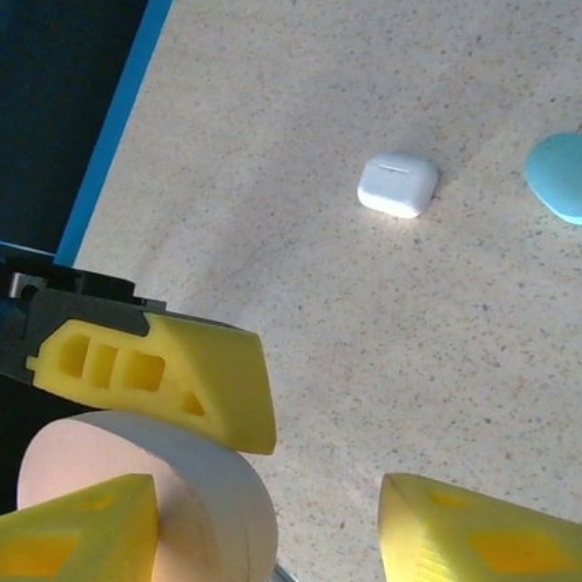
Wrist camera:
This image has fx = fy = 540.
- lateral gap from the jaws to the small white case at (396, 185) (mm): 98 to the right
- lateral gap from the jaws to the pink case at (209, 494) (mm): 10 to the left
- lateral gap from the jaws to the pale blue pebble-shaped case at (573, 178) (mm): 181 to the right
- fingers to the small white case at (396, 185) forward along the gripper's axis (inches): 13
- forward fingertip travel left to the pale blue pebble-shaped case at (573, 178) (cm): 24
